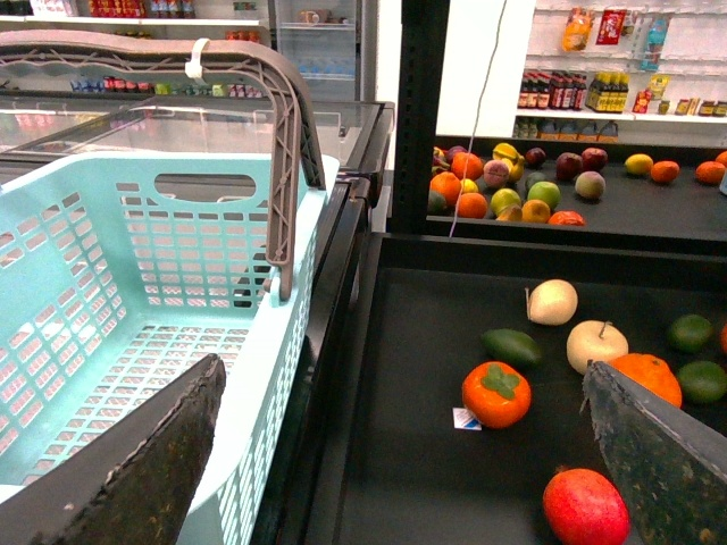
Horizontally, the handle @ (51, 51) is offset from the gripper to the left.
Counting only the direction the gripper points, the handle @ (51, 51) is ahead of the jaw tips by 199 mm.
From the hand camera's perspective, the handle @ (51, 51) is offset from the gripper centerline by 53 mm up.
